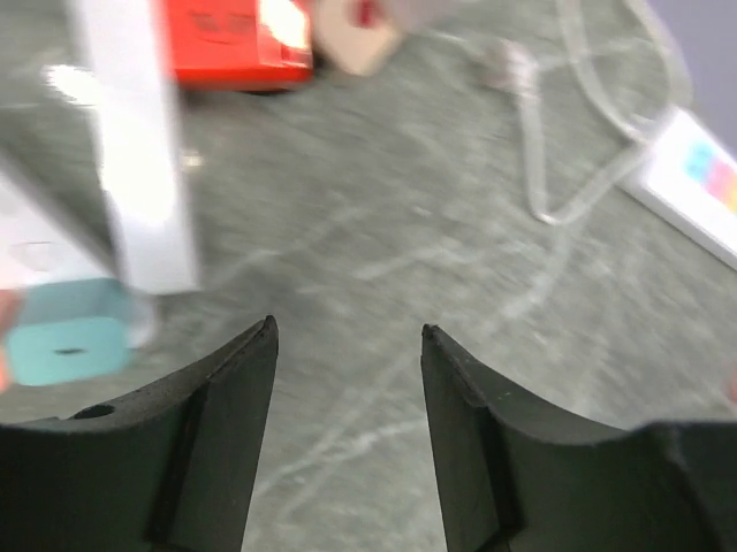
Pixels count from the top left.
If the image were mistakenly rotated a full 360 degrees, which side of centre would the white power strip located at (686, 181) land on, right or left?
A: left
B: right
B
If you number the objects in this photo along a horizontal line so that the white power strip gets a larger number than the white bar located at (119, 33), do you start counting from the left or right?
A: right
B: left
B
